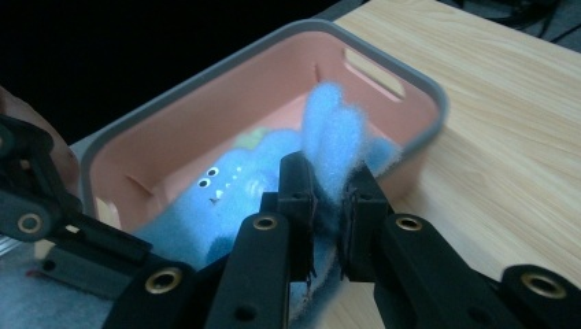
Find which of pixel (537, 87) and pixel (419, 121) lies farther from the camera.
Answer:
pixel (537, 87)
Estimate, in the real 3D scene, the distance from pixel (537, 87) to pixel (388, 43).
Answer:
~6.7 inches
Tell me: pixel (388, 43) or pixel (111, 292), which is nearer the camera?
Answer:
pixel (111, 292)
What's the camera's distance to pixel (378, 51)?
Answer:
~9.6 inches
How much greater is the camera distance to pixel (381, 32) than to pixel (365, 181)?
Answer:
~12.6 inches
Pixel (419, 121) and pixel (111, 292): distance?
Answer:
~9.3 inches
How far is pixel (365, 181) from pixel (378, 51)?
Answer:
~7.7 inches
